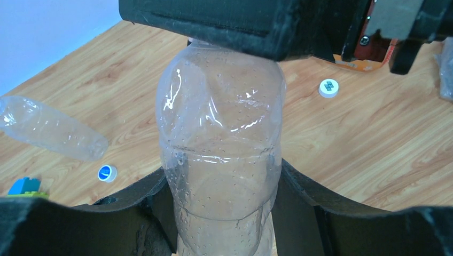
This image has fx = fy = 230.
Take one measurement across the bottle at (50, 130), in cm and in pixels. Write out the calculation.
Physical size ~ 6.2 cm
Opposite edges: (45, 148), (58, 110)
Size in the image = sqrt((58 - 45)**2 + (148 - 110)**2) = 40 px
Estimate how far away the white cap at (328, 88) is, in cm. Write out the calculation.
Physical size ~ 2.9 cm
Opposite edges: (319, 86), (337, 90)
Size in the image = sqrt((337 - 319)**2 + (90 - 86)**2) = 18 px
Depth = focal length * physical size / size in the image = 230 * 2.9 / 18 = 37.1 cm
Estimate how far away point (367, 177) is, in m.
0.324
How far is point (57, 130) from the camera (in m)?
0.354
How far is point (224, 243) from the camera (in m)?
0.086
